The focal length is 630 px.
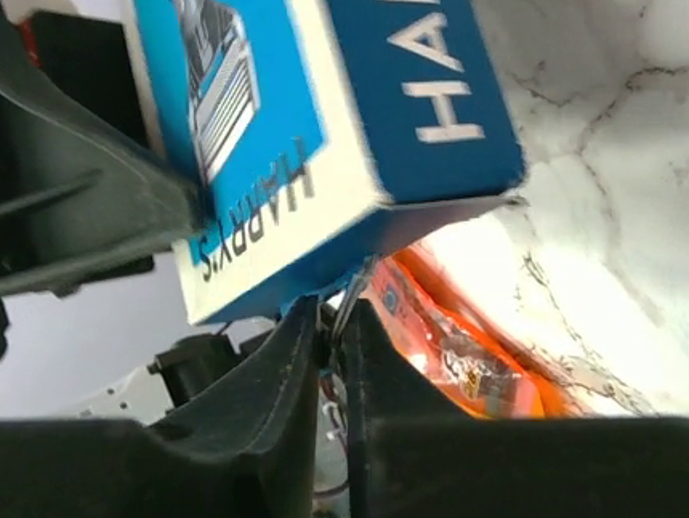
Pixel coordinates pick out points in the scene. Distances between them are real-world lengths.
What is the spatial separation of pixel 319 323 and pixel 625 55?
102mm

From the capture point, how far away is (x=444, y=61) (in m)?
0.11

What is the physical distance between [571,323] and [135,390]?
1.379 ft

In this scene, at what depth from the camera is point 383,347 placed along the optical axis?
0.11 meters

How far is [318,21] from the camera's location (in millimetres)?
105

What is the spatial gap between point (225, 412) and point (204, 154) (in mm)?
93

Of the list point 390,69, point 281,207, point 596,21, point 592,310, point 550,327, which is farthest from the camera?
point 550,327

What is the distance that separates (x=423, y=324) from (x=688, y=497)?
265 millimetres

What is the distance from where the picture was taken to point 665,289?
0.577 ft

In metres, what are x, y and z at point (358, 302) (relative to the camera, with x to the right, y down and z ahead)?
(0.003, 0.009, 0.138)

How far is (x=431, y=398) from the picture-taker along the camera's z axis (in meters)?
0.09

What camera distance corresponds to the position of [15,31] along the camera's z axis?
0.20 metres

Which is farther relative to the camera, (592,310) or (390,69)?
(592,310)

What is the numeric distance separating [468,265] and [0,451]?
252 mm

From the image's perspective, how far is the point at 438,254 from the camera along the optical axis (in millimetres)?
299

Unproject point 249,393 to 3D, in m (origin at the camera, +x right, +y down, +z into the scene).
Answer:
(-0.013, 0.019, 0.090)

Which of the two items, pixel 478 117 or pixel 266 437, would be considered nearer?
pixel 266 437

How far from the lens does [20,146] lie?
19.3cm

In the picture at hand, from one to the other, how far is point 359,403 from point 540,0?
0.14 m

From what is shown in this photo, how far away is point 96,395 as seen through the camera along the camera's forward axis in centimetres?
53.7

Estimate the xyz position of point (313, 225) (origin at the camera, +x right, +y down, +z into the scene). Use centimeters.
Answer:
(-0.6, -0.6, 11.6)

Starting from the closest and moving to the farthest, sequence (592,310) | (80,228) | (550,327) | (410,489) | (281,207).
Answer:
(410,489)
(281,207)
(80,228)
(592,310)
(550,327)

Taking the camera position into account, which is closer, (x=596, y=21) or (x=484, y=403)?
(x=596, y=21)
